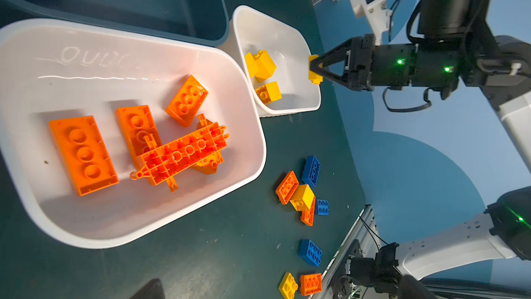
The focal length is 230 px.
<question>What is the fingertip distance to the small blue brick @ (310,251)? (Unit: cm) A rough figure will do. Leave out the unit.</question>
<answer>39</answer>
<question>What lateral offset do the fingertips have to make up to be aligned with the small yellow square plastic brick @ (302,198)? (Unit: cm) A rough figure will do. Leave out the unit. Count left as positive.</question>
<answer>-5</answer>
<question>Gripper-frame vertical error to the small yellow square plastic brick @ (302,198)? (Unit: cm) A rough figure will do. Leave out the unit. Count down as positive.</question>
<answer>19</answer>
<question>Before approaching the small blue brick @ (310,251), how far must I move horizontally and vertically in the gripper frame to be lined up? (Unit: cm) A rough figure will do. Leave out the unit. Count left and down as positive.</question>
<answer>[-6, 28]</answer>
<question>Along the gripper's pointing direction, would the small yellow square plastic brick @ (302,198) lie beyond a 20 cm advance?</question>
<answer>yes</answer>
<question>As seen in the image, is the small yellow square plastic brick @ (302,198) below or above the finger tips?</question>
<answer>above</answer>
